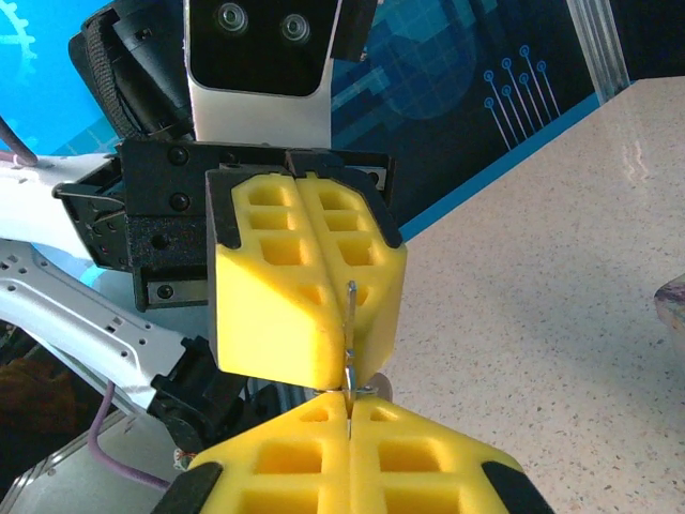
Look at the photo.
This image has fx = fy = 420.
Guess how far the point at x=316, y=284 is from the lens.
9.5 centimetres
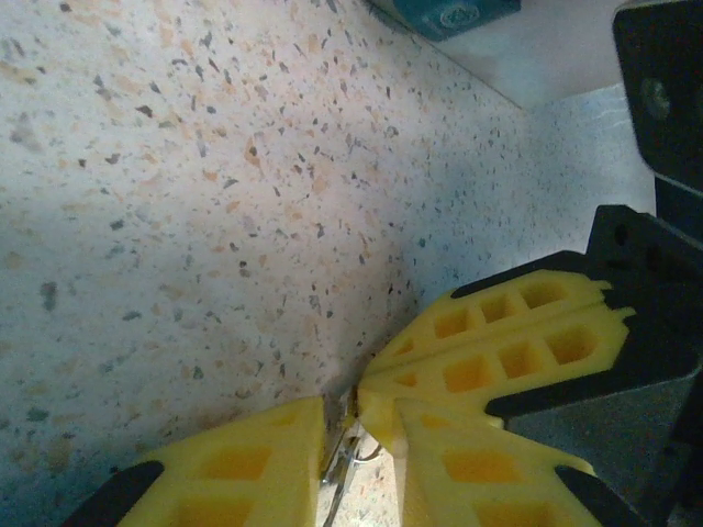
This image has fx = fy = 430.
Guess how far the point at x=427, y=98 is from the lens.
14.7 centimetres
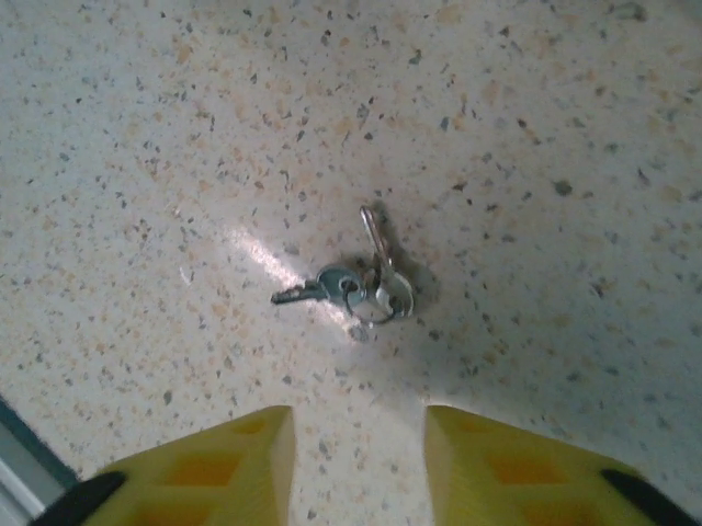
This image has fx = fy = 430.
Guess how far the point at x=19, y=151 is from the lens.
15.3 centimetres
